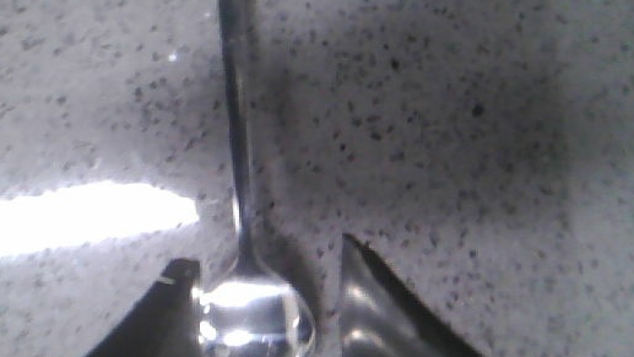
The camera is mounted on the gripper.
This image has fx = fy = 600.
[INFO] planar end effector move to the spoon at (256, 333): left 1 cm, down 5 cm
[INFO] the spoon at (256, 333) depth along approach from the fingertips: 5 cm
